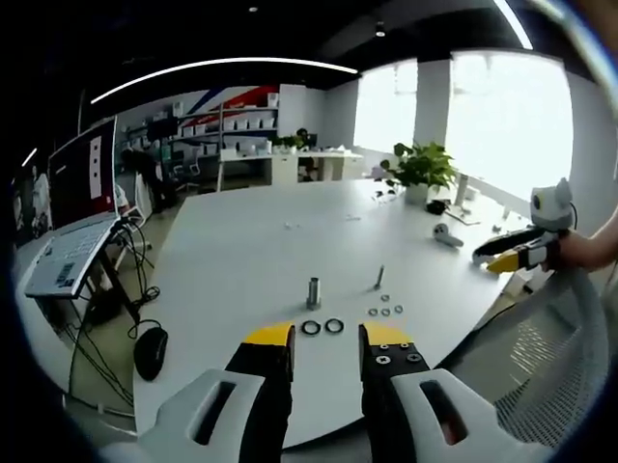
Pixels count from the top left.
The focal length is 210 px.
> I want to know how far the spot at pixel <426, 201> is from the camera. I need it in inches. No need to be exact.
40 in, roughly.
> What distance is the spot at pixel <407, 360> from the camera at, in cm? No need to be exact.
Somewhere near 7 cm.
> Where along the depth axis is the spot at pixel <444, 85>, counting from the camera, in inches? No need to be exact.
The spot at pixel <444, 85> sits about 73 in away.
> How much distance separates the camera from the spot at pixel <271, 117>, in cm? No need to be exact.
I'd estimate 490 cm.
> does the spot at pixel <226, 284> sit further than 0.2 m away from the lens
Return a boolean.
true
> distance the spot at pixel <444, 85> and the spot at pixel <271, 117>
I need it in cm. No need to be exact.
453 cm
